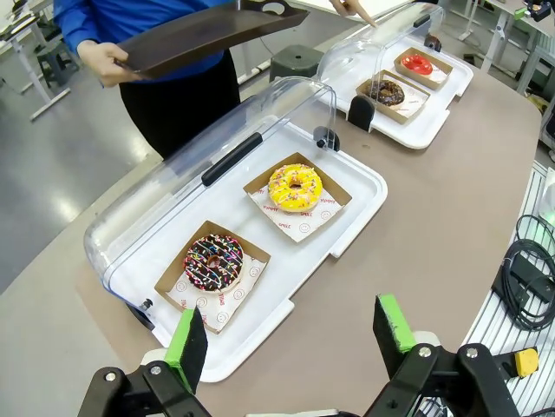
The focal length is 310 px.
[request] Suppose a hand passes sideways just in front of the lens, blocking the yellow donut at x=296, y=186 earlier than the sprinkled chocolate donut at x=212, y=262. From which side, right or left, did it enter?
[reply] right
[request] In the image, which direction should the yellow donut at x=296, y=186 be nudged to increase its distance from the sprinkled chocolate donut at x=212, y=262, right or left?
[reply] right
